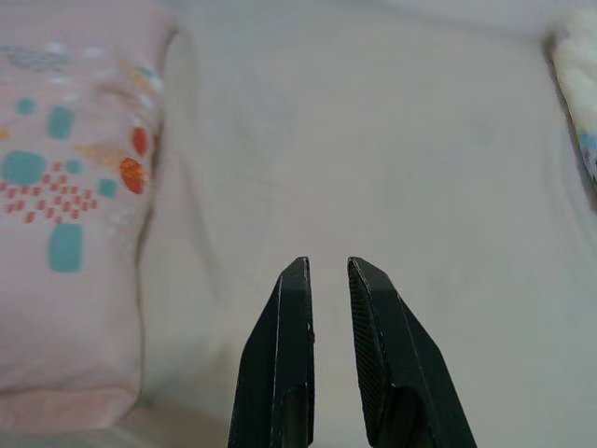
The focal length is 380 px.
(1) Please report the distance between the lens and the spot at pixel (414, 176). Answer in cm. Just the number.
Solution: 51.8
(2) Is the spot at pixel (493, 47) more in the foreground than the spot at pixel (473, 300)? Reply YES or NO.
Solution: NO
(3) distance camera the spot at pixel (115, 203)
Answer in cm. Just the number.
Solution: 32.5
